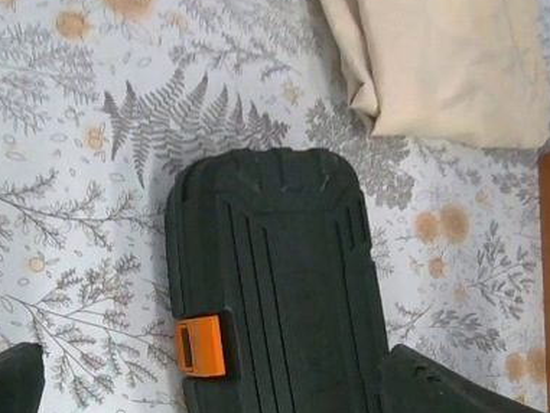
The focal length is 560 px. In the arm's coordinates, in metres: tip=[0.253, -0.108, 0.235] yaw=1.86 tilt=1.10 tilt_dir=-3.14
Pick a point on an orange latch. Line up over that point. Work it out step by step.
Orange latch: pixel (199, 351)
Where the gripper would land: (39, 365)
Error right in the picture ~ 0.086 m
Error up in the picture ~ 0.009 m
Picture right, in the arm's axes = (cos(yaw), sin(yaw)) = (cos(1.86), sin(1.86)) = (-0.285, 0.958)
Picture up, in the arm's axes = (-sin(yaw), cos(yaw)) = (-0.958, -0.285)
Move = error right * picture right + error up * picture up = 0.086 * (-0.285, 0.958) + 0.009 * (-0.958, -0.285) = (-0.033, 0.080) m
Target = tip + move = (0.253, -0.108) + (-0.033, 0.080) = (0.220, -0.028) m
Length of the move = sqrt((-0.033)**2 + 0.080**2) = 0.087 m
Lined up before the move (within 0.02 m)? 0.087 >= 0.02, so no
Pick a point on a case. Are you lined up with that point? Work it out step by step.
Case: pixel (273, 282)
Where the gripper would land: (39, 365)
Error right in the picture ~ 0.127 m
Error up in the picture ~ 0.052 m
Picture right, in the arm's axes = (cos(yaw), sin(yaw)) = (cos(1.86), sin(1.86)) = (-0.285, 0.958)
Picture up, in the arm's axes = (-sin(yaw), cos(yaw)) = (-0.958, -0.285)
Move = error right * picture right + error up * picture up = 0.127 * (-0.285, 0.958) + 0.052 * (-0.958, -0.285) = (-0.086, 0.107) m
Target = tip + move = (0.253, -0.108) + (-0.086, 0.107) = (0.167, -0.001) m
Length of the move = sqrt((-0.086)**2 + 0.107**2) = 0.137 m
Lined up (within 0.02 m)? 0.137 >= 0.02, so no
